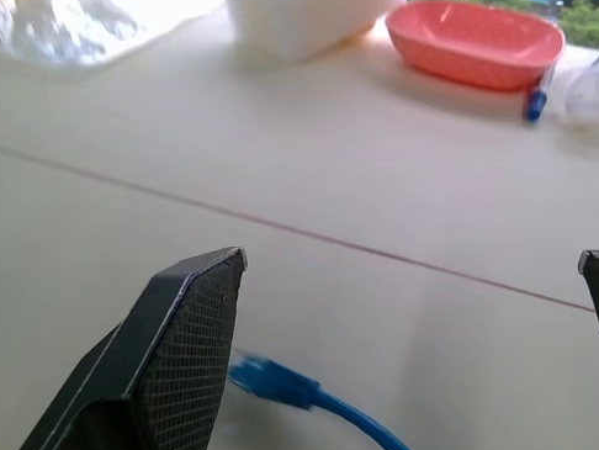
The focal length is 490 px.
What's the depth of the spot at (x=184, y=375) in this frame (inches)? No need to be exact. 3 in
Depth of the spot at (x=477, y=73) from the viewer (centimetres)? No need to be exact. 34 cm
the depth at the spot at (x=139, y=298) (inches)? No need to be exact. 3 in
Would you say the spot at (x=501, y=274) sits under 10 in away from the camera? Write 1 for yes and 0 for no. 1
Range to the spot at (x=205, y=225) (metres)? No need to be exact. 0.21 m
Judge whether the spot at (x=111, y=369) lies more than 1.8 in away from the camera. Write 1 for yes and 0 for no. 1
